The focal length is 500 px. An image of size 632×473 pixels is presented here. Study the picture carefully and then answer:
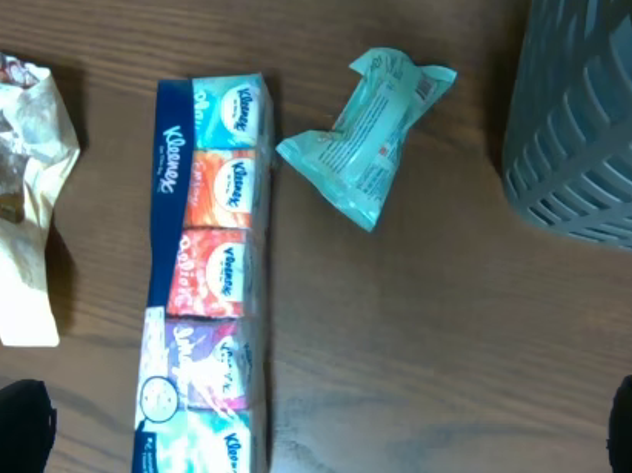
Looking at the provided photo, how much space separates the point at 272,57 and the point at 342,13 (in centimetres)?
6.6

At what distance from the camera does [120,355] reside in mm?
356

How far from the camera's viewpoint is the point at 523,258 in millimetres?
357

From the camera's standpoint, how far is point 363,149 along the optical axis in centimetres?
33.6

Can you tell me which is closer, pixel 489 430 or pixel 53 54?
pixel 489 430

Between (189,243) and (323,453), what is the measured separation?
0.169 metres

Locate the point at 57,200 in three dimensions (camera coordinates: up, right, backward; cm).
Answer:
(2.8, -20.2, -37.8)

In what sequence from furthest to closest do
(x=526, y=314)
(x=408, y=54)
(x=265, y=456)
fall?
1. (x=408, y=54)
2. (x=526, y=314)
3. (x=265, y=456)

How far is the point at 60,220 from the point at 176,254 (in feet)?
0.438

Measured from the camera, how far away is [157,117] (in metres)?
0.328

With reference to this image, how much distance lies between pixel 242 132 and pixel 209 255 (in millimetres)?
83

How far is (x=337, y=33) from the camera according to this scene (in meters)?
0.393

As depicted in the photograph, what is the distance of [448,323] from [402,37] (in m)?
0.220

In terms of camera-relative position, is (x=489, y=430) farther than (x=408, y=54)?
No

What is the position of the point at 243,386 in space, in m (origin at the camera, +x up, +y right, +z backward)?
(-0.089, -0.043, -0.295)

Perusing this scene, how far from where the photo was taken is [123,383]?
1.155ft

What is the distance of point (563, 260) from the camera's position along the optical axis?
0.356m

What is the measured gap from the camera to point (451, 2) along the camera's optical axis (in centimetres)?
39.4

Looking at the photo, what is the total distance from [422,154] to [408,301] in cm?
10.9

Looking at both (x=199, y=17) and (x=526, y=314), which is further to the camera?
(x=199, y=17)

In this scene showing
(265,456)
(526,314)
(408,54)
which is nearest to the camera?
(265,456)

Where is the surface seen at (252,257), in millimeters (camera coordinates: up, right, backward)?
(-13, -41, -322)

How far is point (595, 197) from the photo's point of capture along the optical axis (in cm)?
23.4
